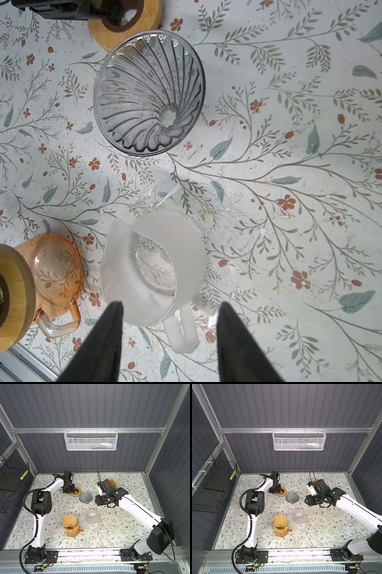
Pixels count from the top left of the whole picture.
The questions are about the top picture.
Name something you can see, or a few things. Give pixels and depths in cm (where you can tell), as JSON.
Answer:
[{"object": "frosted carafe", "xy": [154, 267], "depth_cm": 29.1}, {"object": "grey ribbed glass dripper", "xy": [150, 93]}, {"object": "orange carafe", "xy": [54, 273], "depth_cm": 31.7}]

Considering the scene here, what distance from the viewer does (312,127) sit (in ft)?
0.85

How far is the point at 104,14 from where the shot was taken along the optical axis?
0.881ft

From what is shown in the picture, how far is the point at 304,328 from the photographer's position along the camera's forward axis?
258 mm

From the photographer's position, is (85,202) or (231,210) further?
(85,202)

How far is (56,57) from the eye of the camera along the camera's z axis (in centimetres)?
32.7

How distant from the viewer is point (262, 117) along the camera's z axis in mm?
269

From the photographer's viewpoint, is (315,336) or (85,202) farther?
(85,202)

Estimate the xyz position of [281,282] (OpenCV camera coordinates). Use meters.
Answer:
(0.094, 0.091, 0.263)

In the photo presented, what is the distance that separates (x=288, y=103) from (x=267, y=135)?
39mm

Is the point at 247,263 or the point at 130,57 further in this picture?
the point at 247,263

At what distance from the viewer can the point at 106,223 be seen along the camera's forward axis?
12.03 inches

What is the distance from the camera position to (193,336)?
26.8 centimetres

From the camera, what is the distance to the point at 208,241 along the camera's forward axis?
27.9cm

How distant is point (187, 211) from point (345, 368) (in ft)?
0.69

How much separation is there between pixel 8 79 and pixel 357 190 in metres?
0.50

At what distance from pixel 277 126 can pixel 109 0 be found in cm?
24.9

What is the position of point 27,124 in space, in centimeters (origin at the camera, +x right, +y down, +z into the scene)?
(-25.2, -9.6, 33.5)
